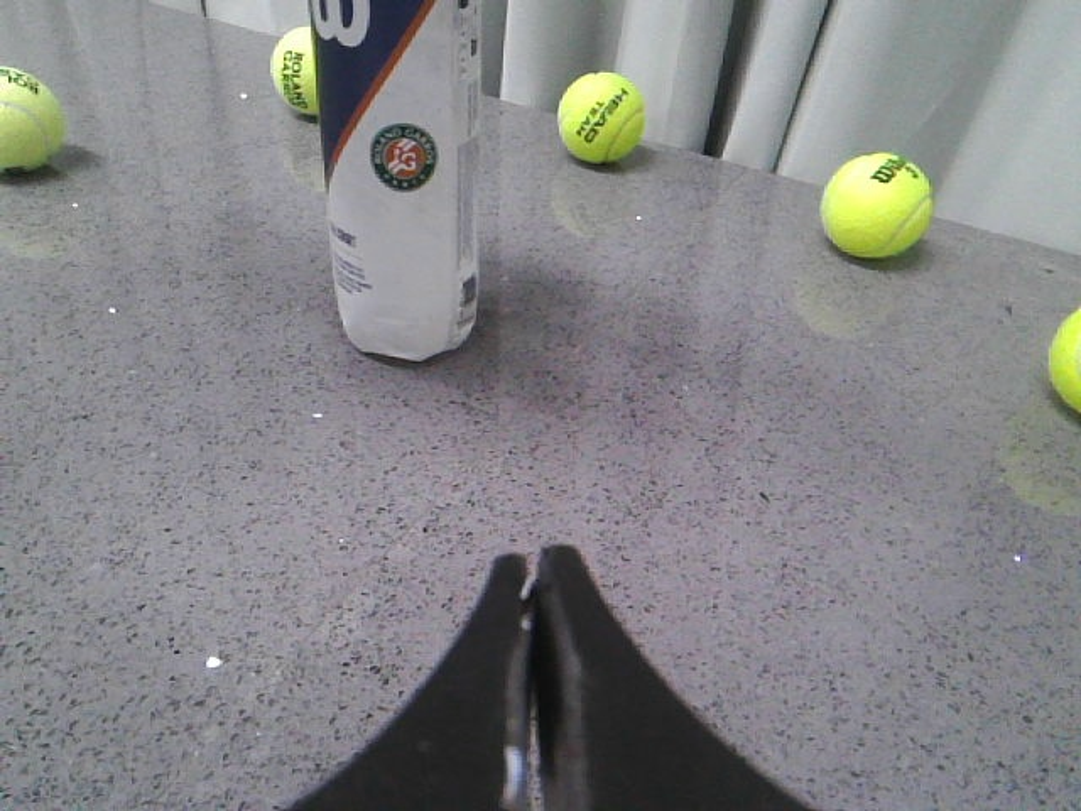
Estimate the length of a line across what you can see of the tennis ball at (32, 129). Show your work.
Real size ≈ 5.7 cm
Edge pixels: (32, 76), (32, 168)
Size in pixels = 168 - 76 = 92 px
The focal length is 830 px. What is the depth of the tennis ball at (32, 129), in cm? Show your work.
Distance from the camera = focal length * real size / size in pixels = 830 * 5.7 / 92 = 51.4 cm
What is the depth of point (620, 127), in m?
0.614
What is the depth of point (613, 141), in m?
0.620
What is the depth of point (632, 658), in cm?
8.5
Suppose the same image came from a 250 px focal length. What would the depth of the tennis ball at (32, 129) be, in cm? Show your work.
Distance from the camera = focal length * real size / size in pixels = 250 * 5.7 / 92 = 15.5 cm
